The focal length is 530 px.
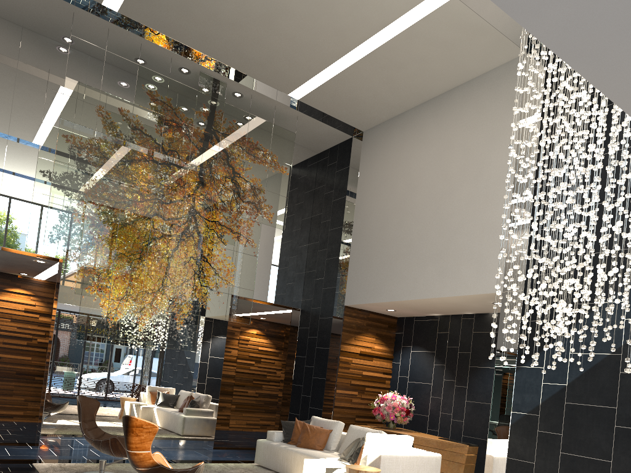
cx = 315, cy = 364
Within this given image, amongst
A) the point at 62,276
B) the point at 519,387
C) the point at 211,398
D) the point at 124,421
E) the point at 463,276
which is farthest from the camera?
the point at 211,398

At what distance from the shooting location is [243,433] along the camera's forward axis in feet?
41.1

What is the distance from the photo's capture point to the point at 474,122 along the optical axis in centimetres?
744

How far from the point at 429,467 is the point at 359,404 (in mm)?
3282

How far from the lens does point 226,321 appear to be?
9.55 metres

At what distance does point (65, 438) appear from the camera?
8060mm

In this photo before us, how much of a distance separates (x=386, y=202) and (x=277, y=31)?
9.74 ft

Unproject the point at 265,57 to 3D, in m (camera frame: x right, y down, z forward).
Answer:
(-0.71, -4.39, 7.61)

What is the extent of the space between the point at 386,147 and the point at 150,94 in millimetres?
3791

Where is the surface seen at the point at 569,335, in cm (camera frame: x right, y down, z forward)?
(222, -25, 463)

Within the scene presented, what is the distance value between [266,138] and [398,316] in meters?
3.92

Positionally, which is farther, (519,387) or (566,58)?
(519,387)

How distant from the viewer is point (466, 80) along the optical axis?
25.0ft

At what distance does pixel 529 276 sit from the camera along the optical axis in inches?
180

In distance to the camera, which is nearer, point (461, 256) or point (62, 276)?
point (461, 256)

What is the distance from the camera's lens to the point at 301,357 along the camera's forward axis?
10292 mm

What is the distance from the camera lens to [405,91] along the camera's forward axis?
318 inches

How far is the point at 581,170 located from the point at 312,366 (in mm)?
6050

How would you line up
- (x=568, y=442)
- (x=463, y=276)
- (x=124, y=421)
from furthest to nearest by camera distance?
(x=463, y=276) > (x=568, y=442) > (x=124, y=421)

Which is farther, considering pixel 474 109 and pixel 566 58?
pixel 474 109

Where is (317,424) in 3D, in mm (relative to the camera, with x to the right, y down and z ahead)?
(23, 922, 8089)

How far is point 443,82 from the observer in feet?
25.4

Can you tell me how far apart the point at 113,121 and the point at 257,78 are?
2297 millimetres
